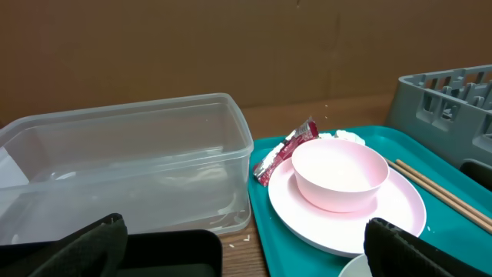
Can you tell if your hand is to the left of the teal tray at pixel [451, 233]?

Yes.

In the image, which vertical direction moves the gripper toward the plate at pixel [330, 230]?

down

From the viewpoint of the camera, is the plate at pixel [330, 230] to the right or left of the teal tray at pixel [451, 233]?

left

